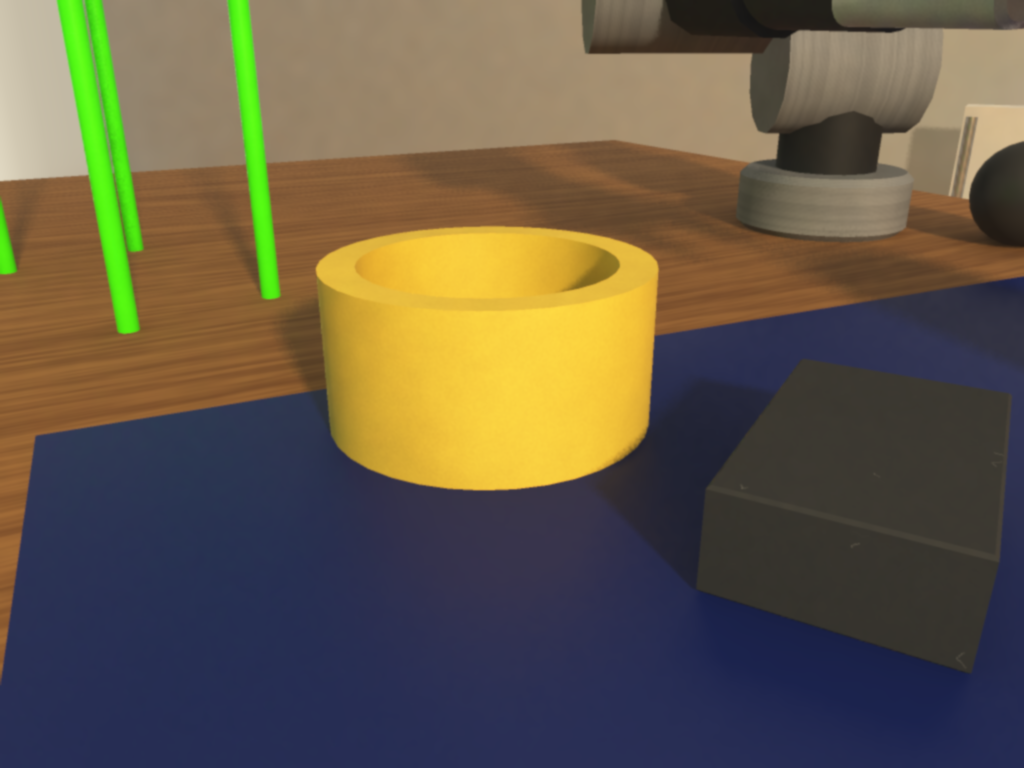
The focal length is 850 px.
Input: What is the distance between the camera and the point at (846, 173)?
a: 486mm
b: 923mm
c: 3323mm
d: 1751mm
Output: a
Input: Does the box at (865, 510) appear deeper in the image than the point at (896, 161)?
a: Yes
b: No
Output: b
Input: What's the camera depth reading for the point at (87, 204)?
a: 343mm
b: 599mm
Output: b
Input: What depth would a depth sensor at the camera report for the point at (404, 223)?
a: 536mm
b: 861mm
Output: a
Input: Of the two, the point at (761, 474) and the point at (986, 569), which is closest to the camera?
a: the point at (761, 474)
b: the point at (986, 569)
Output: b
Input: What distance separates the point at (942, 542) from the camera?
a: 150mm
b: 94mm
Output: a
